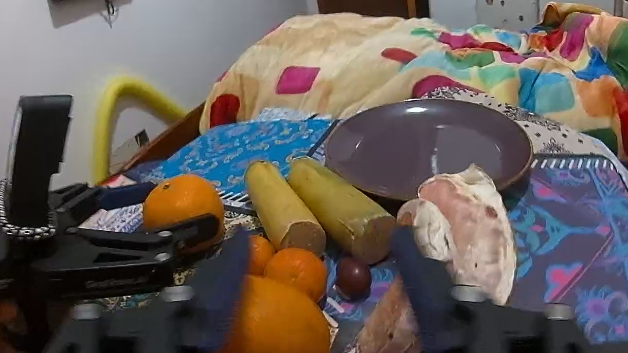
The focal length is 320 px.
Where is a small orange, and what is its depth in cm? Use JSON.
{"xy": [296, 268], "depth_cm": 16.5}
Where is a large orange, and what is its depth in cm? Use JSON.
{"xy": [279, 342], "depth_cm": 9.6}
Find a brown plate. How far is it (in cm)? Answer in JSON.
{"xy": [387, 150], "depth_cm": 30.7}
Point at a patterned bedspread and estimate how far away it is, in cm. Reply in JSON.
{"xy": [573, 52], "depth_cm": 61.2}
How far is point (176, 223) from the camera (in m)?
0.18
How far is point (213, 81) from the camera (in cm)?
170.0
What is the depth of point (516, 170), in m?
0.22
